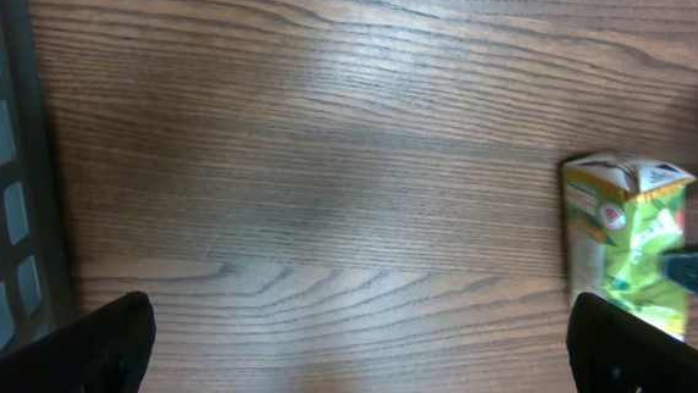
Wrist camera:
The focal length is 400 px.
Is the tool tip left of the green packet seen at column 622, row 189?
yes
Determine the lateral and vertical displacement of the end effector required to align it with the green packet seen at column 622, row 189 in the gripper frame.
right 6.0 inches, then down 1.3 inches
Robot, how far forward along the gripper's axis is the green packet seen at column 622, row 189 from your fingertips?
4.9 inches
